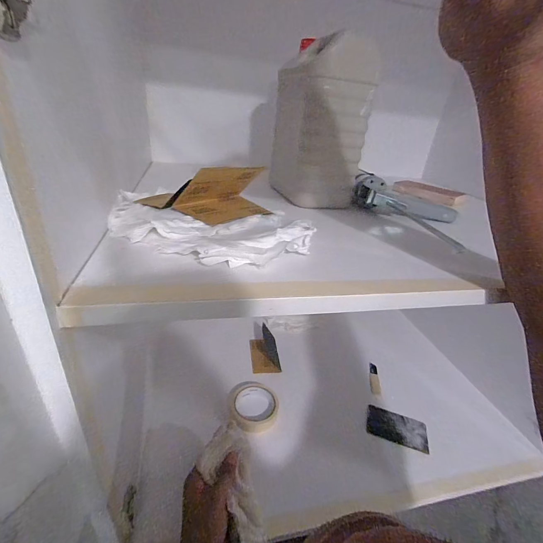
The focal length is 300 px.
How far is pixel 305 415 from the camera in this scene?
23.85 inches

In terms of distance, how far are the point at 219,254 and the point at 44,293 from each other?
0.130 metres

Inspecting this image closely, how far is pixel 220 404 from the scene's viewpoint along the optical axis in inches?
22.99

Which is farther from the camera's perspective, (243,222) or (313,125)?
(313,125)

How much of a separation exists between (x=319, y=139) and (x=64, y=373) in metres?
0.396

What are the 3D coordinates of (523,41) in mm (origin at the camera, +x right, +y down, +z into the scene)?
(137, -125, 164)

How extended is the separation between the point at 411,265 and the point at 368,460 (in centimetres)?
40.3

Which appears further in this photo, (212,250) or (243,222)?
(243,222)

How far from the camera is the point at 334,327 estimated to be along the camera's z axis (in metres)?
0.809

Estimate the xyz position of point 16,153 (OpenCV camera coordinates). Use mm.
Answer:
(-134, -62, 159)

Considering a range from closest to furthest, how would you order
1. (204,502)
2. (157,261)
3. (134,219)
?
(157,261) → (134,219) → (204,502)

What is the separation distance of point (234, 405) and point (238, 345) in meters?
0.180

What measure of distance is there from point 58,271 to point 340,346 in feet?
2.207

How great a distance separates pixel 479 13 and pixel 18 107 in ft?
0.817

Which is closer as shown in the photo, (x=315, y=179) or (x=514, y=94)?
(x=514, y=94)

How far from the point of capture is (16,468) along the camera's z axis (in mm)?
185

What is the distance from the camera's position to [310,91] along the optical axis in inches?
16.09

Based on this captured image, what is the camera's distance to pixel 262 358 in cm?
69.3

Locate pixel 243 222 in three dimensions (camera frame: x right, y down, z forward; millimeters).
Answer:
(-31, -55, 340)

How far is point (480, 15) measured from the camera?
157 millimetres

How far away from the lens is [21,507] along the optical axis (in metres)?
0.188

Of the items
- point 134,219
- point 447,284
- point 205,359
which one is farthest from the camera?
point 205,359

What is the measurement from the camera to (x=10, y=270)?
170mm
